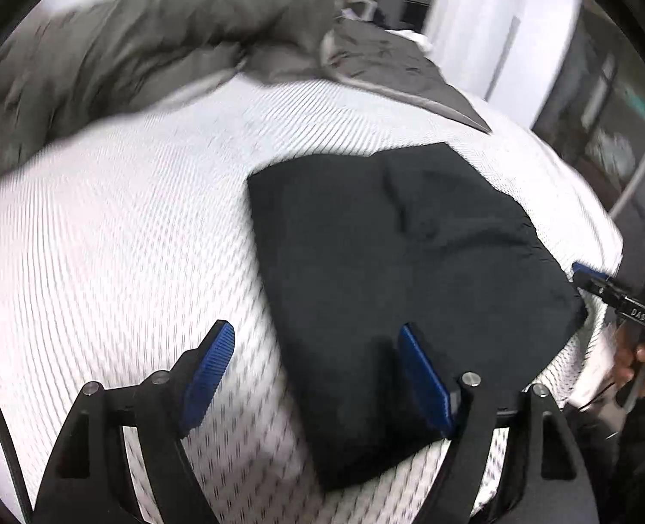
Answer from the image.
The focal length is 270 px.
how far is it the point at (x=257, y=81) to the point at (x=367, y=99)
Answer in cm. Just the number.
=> 29.1
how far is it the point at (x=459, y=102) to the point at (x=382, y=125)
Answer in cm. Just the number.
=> 45.8
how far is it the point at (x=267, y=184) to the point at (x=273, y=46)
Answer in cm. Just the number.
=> 59.3
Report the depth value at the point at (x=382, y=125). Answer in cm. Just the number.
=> 49.7
